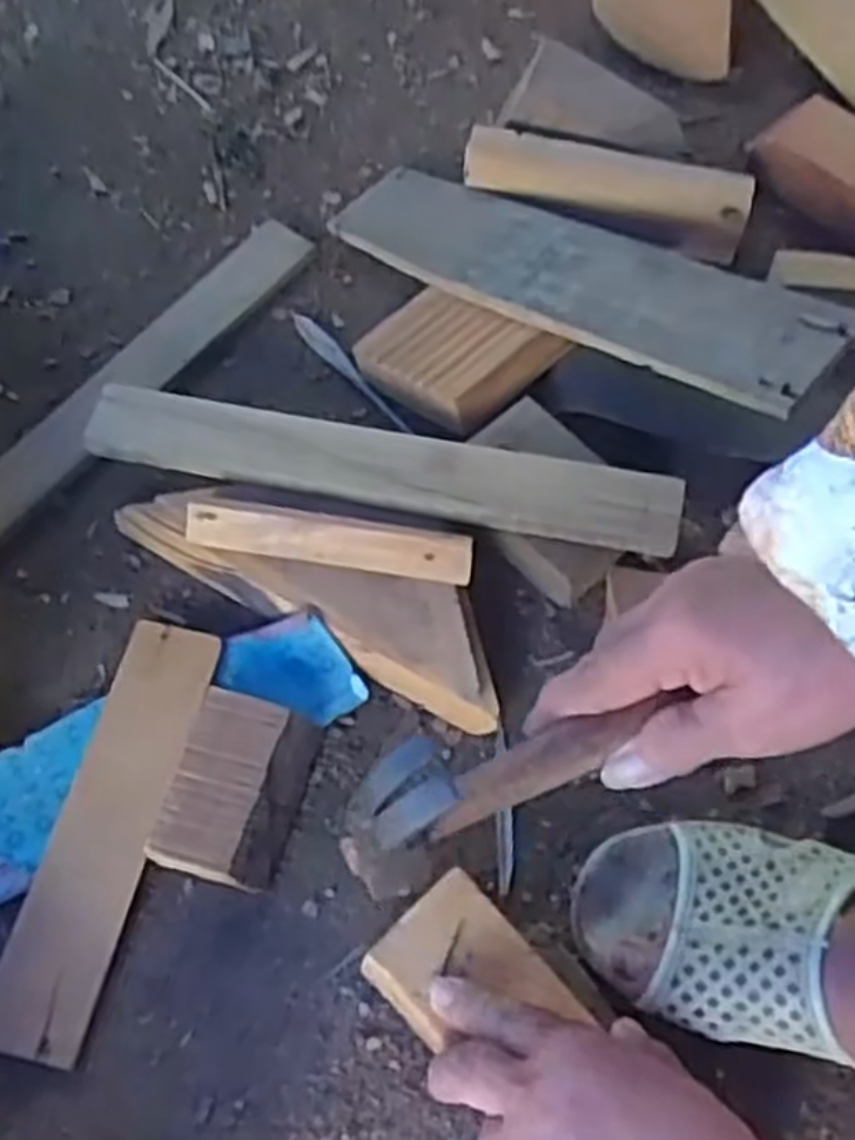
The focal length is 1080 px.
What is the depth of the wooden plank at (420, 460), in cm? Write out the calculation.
Opposite edges: (91, 415), (681, 521)
Real span: about 31.3 cm
Span in the image = sqrt((681 - 91)^2 + (521 - 415)^2) = 599 px
Distance = focal length * real span / span in the image = 1080 * 31.3 / 599 = 56.4 cm
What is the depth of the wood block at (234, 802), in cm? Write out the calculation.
Opposite edges: (269, 702), (201, 880)
Real span: about 9.0 cm
Span in the image = sqrt((269 - 201)^2 + (880 - 702)^2) = 191 px
Distance = focal length * real span / span in the image = 1080 * 9.0 / 191 = 50.9 cm
